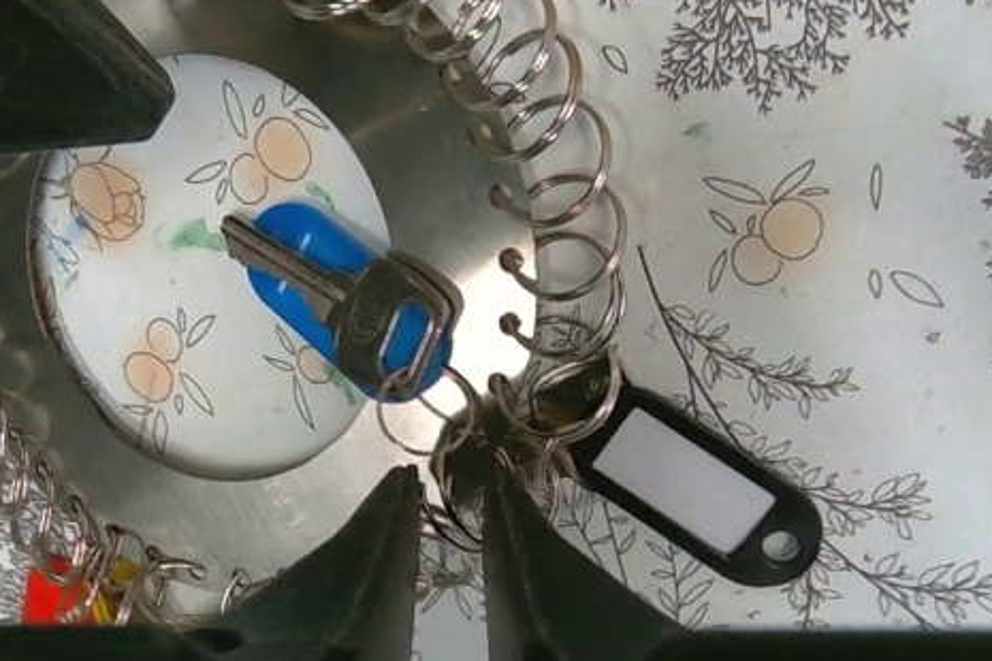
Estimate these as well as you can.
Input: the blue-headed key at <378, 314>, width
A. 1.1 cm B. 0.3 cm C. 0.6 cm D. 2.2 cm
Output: D
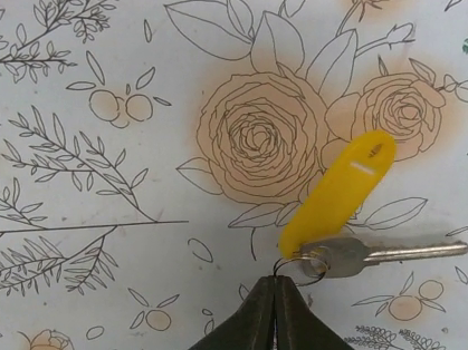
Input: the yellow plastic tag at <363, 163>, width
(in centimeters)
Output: 1.5 cm
